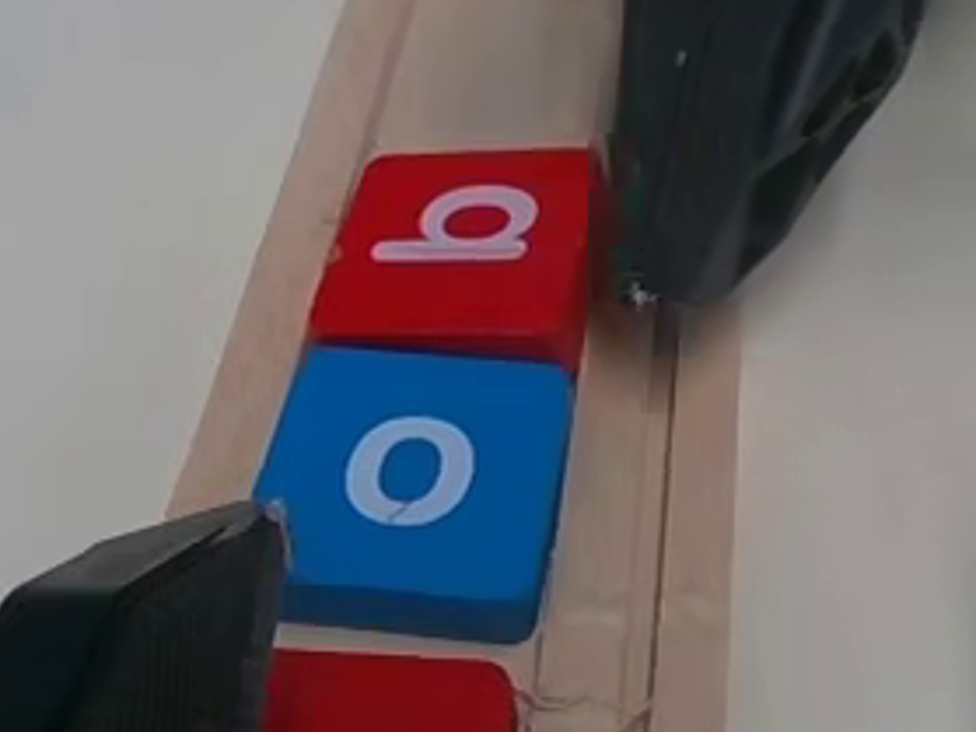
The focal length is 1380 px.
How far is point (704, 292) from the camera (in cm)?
14.6
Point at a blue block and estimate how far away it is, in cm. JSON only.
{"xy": [414, 467], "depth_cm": 14.3}
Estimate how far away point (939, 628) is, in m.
0.145
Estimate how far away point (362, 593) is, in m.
0.135
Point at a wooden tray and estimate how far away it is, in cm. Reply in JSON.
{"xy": [477, 36], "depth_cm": 20.0}
